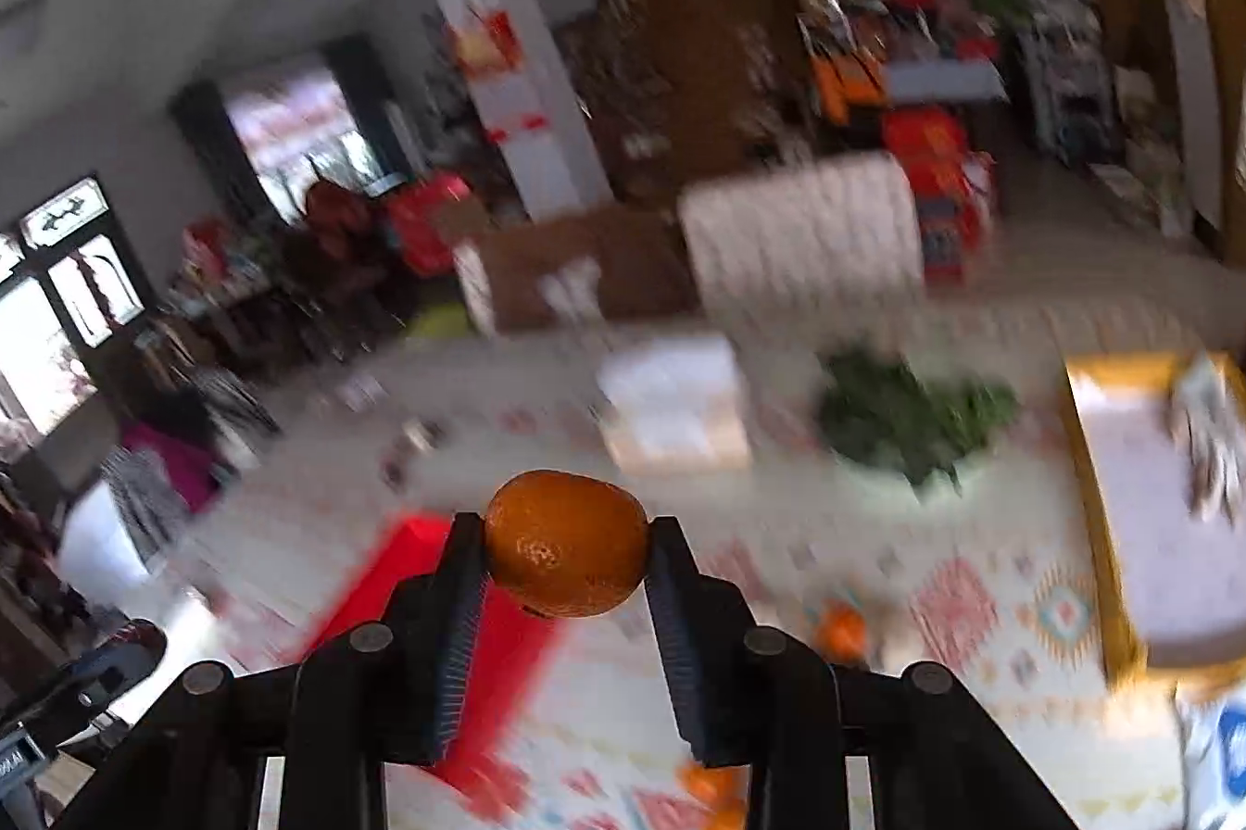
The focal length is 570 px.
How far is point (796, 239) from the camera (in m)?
0.882
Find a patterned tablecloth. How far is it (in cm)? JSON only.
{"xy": [987, 616], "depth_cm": 28.8}
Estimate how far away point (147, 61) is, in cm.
338.6
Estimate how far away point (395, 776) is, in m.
0.355
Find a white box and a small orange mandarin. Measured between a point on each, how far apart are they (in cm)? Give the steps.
White box: pixel (676, 398), depth ≈ 54.4 cm
Small orange mandarin: pixel (567, 544), depth ≈ 10.7 cm
Offset in the image plane ≈ 11.3 cm
Depth offset = 54.4 − 10.7 = 43.7 cm
Distance = √(offset in the image plane² + depth offset²) = √(11.3² + 43.7²) = 45.1 cm
